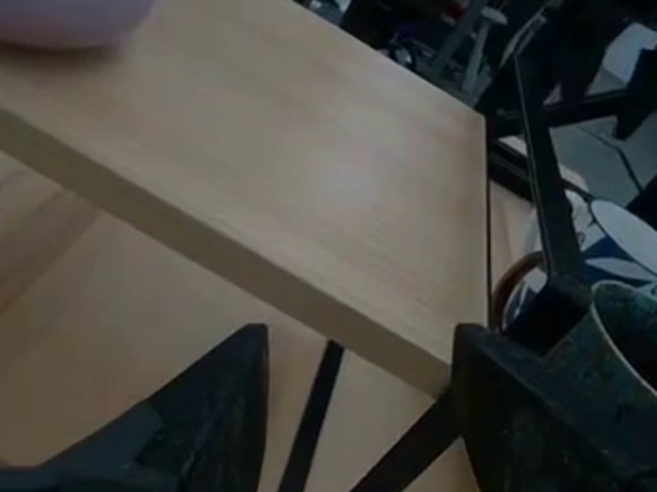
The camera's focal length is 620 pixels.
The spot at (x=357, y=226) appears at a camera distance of 17.2 centimeters.
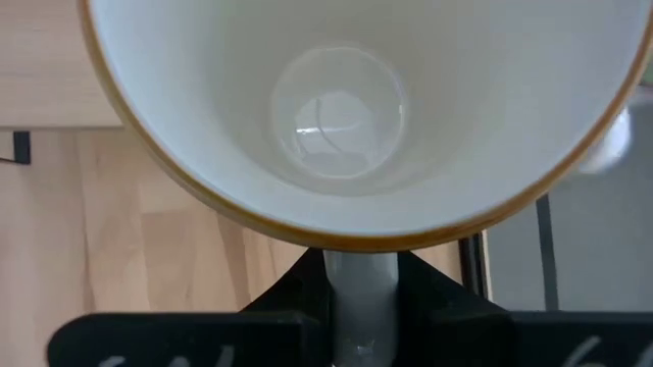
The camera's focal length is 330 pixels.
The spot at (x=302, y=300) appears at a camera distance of 6.2 centimeters.
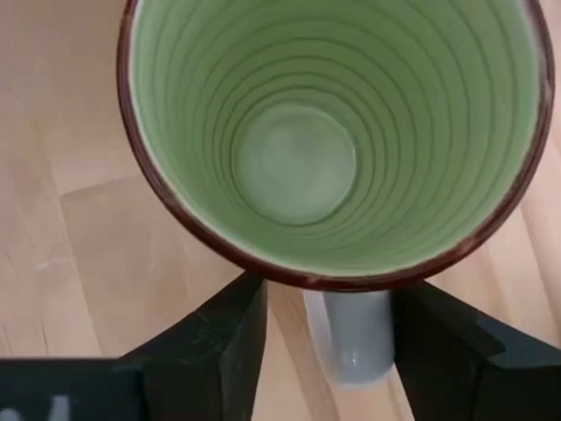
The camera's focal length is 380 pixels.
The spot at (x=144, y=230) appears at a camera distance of 16.9 centimeters.
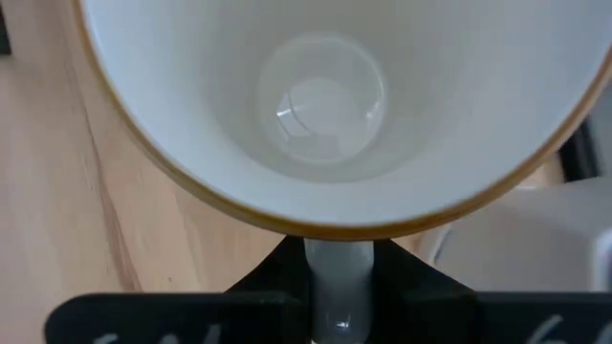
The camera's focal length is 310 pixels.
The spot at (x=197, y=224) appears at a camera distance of 23.9 centimeters.
